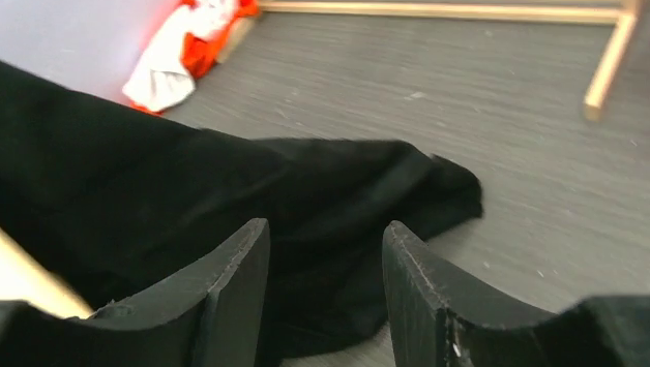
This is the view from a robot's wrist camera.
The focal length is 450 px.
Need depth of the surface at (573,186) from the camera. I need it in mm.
400

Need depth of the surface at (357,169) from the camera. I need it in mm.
341

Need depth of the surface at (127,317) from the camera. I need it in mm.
69

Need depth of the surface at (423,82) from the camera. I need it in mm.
549

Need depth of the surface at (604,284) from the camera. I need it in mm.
348

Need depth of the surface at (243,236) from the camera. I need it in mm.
126

